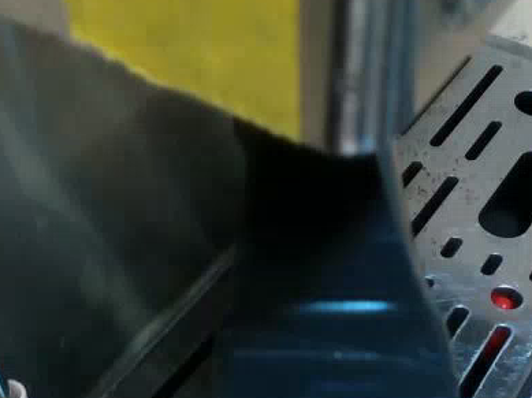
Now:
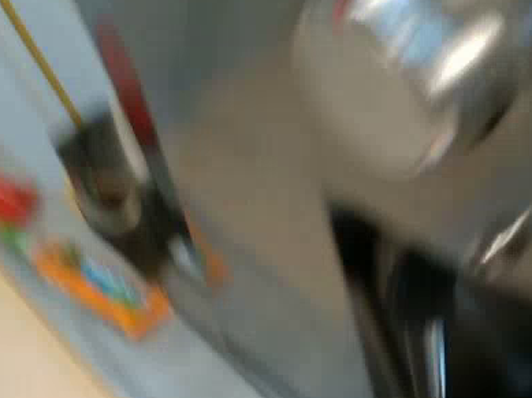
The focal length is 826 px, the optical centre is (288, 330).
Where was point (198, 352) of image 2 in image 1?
out of view
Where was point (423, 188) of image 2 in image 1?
out of view
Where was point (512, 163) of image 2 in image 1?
out of view
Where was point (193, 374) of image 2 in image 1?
out of view
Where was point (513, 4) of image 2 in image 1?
out of view
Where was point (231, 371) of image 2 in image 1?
out of view
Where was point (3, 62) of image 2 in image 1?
out of view
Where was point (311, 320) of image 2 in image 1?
out of view
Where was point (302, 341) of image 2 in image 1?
out of view
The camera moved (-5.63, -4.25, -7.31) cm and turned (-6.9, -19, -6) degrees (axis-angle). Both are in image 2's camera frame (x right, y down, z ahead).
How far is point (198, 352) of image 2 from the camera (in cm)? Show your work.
Same point in image 1: out of view, so can't triangulate
Estimated depth: about 39.4 cm
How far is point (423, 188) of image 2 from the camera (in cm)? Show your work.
Same point in image 1: out of view, so can't triangulate
Estimated depth: about 18.6 cm
